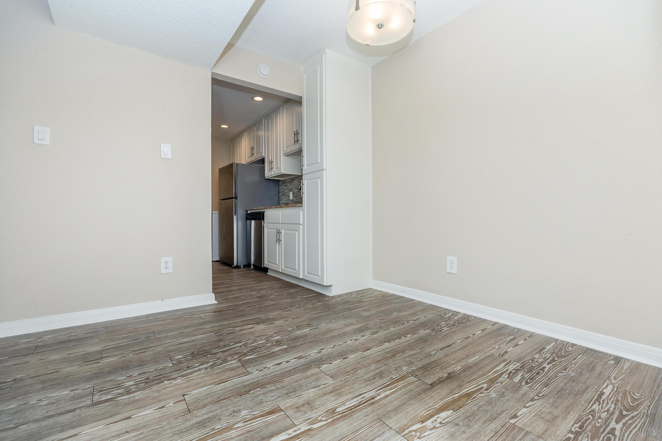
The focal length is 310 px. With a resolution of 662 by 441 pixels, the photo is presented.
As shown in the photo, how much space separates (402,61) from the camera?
274cm

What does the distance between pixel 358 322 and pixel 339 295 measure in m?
0.74

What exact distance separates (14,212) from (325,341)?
2027mm

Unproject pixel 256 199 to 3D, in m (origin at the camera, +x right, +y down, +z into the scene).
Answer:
(-1.08, -0.31, 4.51)

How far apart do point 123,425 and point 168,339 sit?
30.3 inches

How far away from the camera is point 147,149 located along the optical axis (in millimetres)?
2305

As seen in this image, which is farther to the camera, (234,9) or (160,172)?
(160,172)

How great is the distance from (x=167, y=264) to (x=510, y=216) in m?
2.49

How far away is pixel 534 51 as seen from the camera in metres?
1.90

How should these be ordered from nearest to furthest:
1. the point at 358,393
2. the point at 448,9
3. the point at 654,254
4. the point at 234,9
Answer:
the point at 358,393 → the point at 654,254 → the point at 234,9 → the point at 448,9

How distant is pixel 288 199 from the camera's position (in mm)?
4535

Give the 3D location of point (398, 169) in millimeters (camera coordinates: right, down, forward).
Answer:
(603, -459, 2771)

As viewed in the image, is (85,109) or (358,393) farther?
(85,109)

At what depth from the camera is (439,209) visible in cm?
243

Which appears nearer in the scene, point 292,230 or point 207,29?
point 207,29

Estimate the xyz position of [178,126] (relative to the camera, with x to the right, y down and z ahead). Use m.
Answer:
(-1.20, -0.74, 2.43)

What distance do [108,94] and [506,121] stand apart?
272 centimetres

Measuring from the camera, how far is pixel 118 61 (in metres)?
2.19

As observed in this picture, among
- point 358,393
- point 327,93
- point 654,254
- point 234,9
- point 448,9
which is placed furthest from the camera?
point 327,93

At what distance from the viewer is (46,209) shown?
196 cm

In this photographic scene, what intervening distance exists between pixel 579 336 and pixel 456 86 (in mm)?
1805

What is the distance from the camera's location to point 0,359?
1534 millimetres

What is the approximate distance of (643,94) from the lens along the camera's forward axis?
59.7 inches
